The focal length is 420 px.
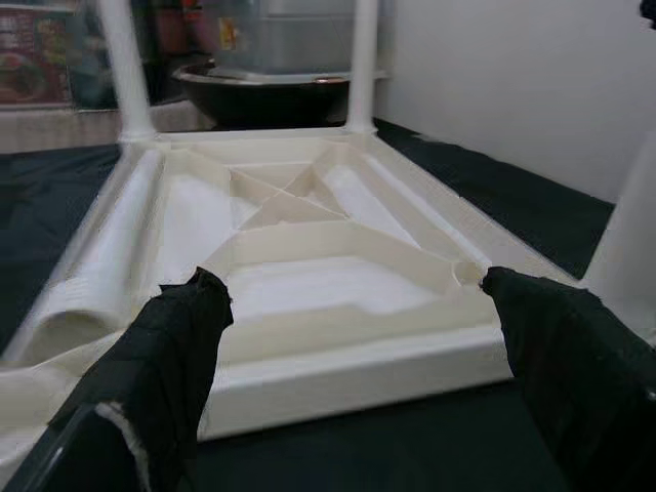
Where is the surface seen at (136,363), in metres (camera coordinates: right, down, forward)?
(-0.030, 0.017, 0.063)

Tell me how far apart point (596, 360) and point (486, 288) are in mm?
40

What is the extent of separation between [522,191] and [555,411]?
49.6 cm

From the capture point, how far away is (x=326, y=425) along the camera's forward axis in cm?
21.2

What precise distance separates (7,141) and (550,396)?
1069 millimetres

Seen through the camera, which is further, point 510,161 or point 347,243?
point 510,161

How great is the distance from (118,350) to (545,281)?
0.082 m

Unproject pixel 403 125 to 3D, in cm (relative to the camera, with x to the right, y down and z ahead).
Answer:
(13.4, -23.2, 79.7)

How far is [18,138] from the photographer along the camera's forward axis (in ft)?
2.798

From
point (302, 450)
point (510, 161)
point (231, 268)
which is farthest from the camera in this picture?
point (510, 161)

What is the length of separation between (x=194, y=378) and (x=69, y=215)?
0.423 m

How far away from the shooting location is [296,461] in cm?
19.7

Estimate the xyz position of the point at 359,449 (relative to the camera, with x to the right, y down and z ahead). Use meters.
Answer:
(0.013, 0.098, 0.203)

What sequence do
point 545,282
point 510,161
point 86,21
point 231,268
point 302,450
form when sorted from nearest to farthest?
point 545,282
point 302,450
point 231,268
point 510,161
point 86,21

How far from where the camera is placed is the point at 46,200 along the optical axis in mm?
460

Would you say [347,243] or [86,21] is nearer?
[347,243]

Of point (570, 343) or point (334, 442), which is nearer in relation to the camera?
point (570, 343)

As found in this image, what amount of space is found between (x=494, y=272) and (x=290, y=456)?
0.482 feet

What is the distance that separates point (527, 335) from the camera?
86 mm

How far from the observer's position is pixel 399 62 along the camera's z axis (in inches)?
30.17

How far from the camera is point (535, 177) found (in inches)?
22.37

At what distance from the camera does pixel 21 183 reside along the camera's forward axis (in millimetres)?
498

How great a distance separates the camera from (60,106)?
2.890ft
